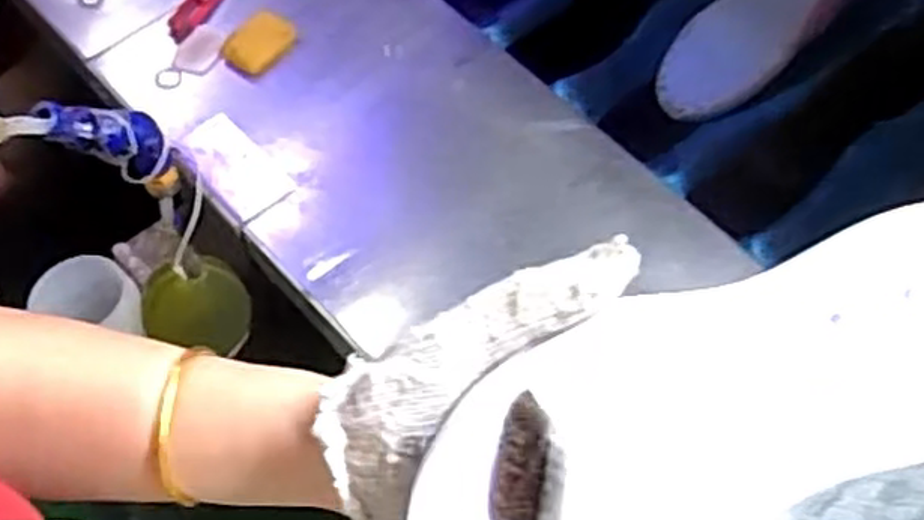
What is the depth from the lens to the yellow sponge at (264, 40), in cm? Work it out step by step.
Edge pixels: (231, 69), (286, 18)
Real size across the line of sight ≈ 5.4 cm
Size in the image = √((286 − 231)² + (69 − 18)²) = 75 px
Focal length ≈ 970 px
Distance = focal length × real size / size in the image = 970 × 5.4 / 75 = 69.8 cm
